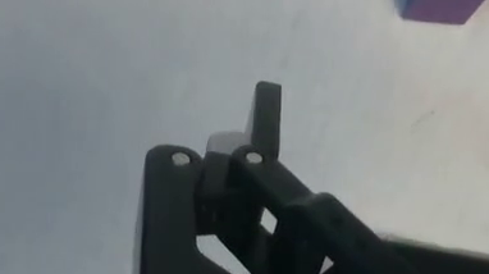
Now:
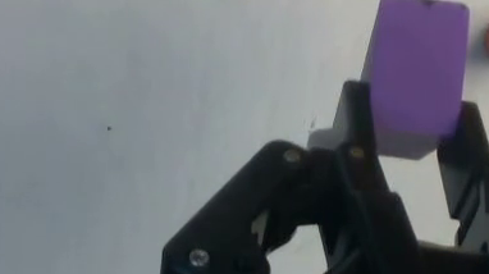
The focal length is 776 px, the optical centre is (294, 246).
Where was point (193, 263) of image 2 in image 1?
moved
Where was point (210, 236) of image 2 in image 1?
moved
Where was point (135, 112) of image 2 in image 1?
out of view
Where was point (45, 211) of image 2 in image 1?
[90, 36]
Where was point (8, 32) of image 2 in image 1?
out of view
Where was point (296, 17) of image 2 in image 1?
out of view
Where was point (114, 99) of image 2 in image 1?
out of view
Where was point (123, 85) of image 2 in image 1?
out of view
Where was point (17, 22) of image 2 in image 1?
out of view
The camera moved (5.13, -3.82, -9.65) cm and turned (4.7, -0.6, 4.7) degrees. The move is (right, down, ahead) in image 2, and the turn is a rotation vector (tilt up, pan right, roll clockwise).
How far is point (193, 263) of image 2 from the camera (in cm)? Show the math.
Match in image 1: it moved, so can't triangulate
Depth ≈ 15.2 cm
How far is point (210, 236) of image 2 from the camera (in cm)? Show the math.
Match in image 1: it moved, so can't triangulate
Depth ≈ 15.9 cm
